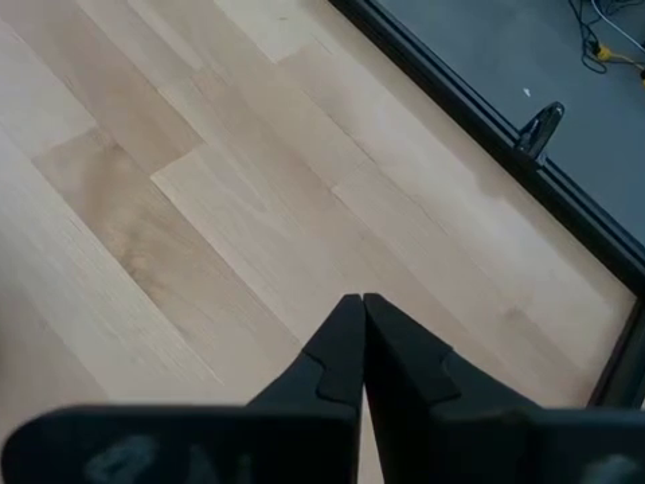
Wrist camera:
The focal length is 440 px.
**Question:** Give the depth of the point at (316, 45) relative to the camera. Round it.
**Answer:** About 37 centimetres from the camera.

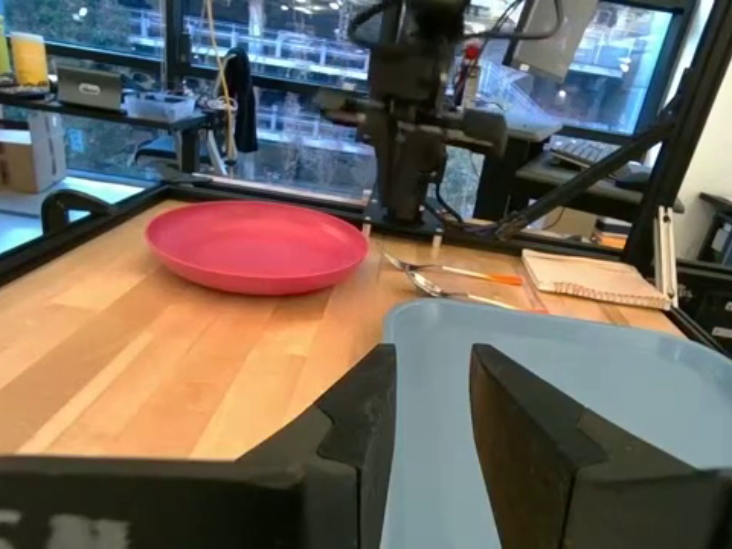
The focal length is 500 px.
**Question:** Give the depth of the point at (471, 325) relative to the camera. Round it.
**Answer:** About 53 centimetres from the camera.

